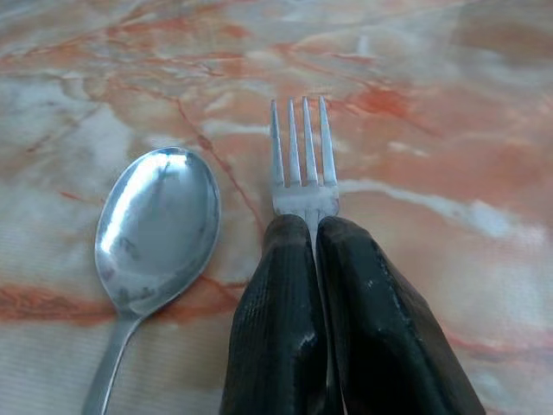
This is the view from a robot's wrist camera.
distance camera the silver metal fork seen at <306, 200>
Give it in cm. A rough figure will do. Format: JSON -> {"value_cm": 13}
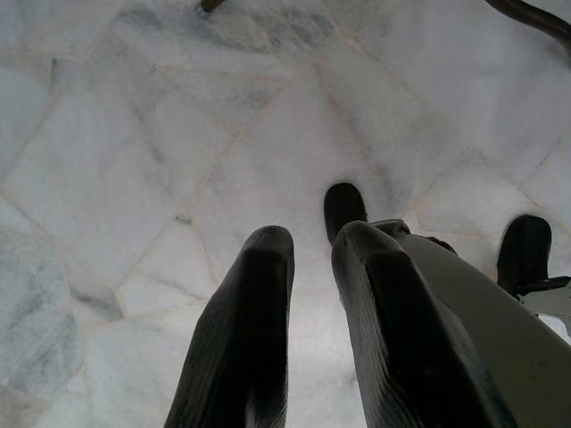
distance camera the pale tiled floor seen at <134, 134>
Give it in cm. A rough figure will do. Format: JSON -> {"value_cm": 67}
